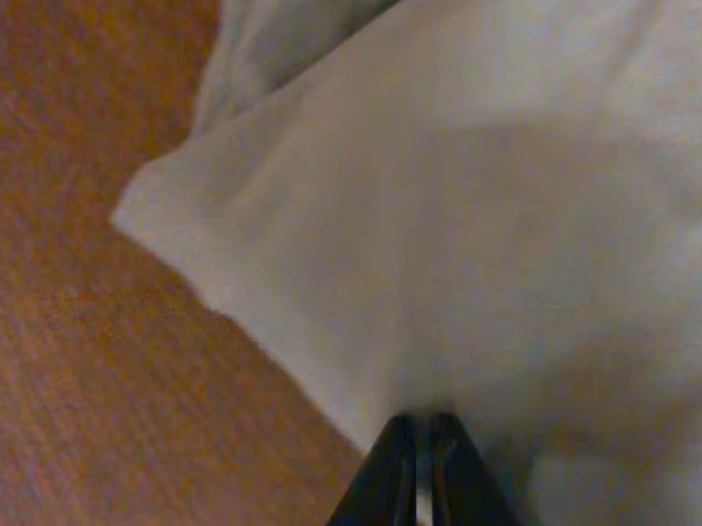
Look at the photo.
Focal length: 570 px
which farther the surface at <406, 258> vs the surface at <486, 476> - The surface at <406, 258>
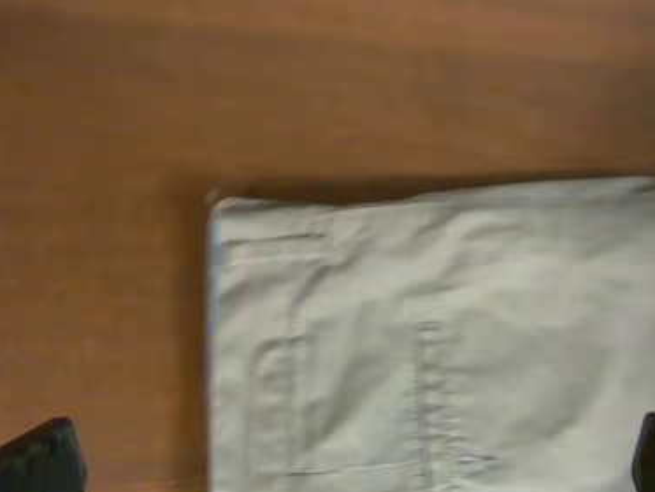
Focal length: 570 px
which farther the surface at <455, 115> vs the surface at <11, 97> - The surface at <455, 115>
